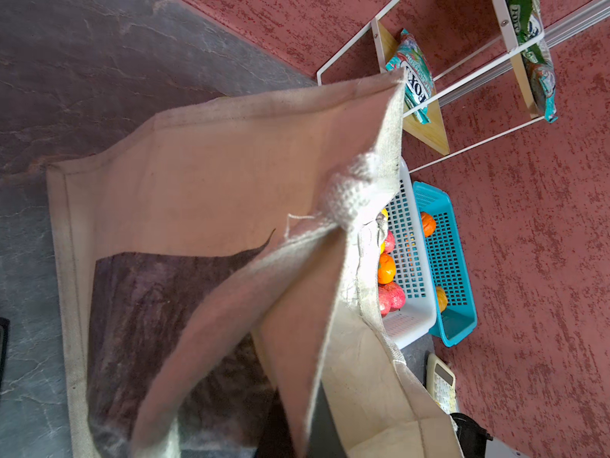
Work out how far the surface at (x=512, y=400) is from the camera's viewpoint. Roughly is fine.
~27in.
Can you tell me which is farther away, the surface at (x=430, y=337) or the surface at (x=19, y=223)?
The surface at (x=430, y=337).
Is it more than 20in from the camera to the surface at (x=82, y=39)? (yes/no)
No.
